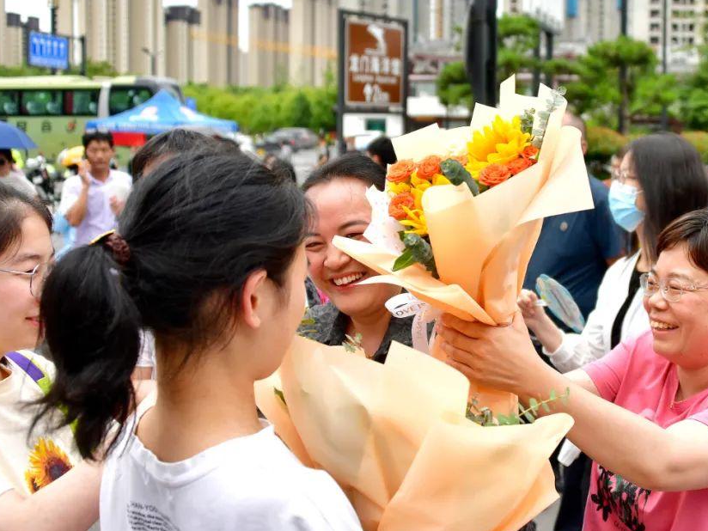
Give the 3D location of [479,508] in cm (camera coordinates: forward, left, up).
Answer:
(149, -19, -36)

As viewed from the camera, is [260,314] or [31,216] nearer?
[260,314]

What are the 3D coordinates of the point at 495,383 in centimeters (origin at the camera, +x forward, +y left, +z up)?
(189, -27, -22)

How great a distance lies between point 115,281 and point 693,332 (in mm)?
1271

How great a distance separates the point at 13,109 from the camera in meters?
14.0

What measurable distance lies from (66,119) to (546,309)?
62.2 feet

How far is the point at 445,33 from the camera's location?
5055 centimetres

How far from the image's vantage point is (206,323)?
4.74 feet

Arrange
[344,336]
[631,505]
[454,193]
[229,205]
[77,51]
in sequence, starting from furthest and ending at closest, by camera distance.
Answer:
[77,51], [344,336], [631,505], [454,193], [229,205]

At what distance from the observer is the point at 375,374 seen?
1564mm

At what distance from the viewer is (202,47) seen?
70.0 m

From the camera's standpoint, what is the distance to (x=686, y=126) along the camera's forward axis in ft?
116

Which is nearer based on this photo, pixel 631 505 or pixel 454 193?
pixel 454 193

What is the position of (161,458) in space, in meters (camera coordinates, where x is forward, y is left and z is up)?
(1.48, 0.29, -0.29)

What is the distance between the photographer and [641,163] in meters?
3.90

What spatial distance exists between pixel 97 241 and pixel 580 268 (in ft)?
13.2

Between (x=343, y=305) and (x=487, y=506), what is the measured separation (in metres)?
1.00

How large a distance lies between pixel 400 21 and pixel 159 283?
12.5 metres

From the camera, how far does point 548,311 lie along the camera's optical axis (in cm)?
518

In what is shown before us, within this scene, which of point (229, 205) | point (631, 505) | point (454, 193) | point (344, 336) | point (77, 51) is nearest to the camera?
point (229, 205)

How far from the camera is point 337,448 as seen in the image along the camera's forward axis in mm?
1564

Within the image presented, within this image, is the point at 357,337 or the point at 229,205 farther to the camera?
the point at 357,337

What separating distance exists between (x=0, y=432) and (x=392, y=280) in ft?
2.74
